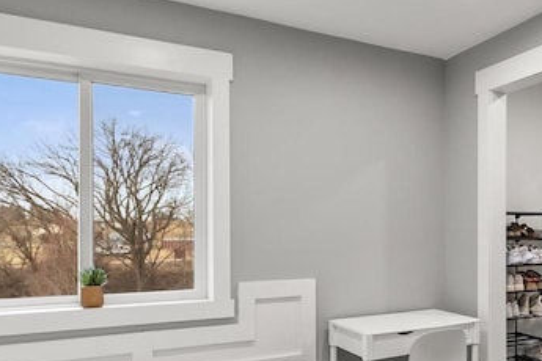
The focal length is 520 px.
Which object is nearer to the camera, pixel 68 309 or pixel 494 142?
pixel 68 309

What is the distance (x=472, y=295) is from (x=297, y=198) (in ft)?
4.01

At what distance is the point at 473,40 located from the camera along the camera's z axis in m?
3.02

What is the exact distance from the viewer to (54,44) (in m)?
2.51

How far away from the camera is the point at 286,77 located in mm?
2956

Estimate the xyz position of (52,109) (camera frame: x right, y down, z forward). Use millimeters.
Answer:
(-1015, -327, 2714)

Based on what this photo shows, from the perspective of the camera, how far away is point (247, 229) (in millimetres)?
2794

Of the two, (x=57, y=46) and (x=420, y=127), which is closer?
(x=57, y=46)

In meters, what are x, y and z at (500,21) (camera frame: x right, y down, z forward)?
(1.23, -0.85, 2.74)

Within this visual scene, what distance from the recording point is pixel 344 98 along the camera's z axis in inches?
122

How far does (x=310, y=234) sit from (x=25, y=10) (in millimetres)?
1674

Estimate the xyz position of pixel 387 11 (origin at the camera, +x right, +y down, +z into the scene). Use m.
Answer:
(0.60, -0.86, 2.71)

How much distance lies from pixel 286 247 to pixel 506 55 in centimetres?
162

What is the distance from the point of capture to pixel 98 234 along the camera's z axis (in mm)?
2712

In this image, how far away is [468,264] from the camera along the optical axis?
10.0 ft

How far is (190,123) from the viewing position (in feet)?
9.60

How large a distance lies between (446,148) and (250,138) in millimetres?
1337

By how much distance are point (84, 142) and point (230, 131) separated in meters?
0.70

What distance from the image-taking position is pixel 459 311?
311cm

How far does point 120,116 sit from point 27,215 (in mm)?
641
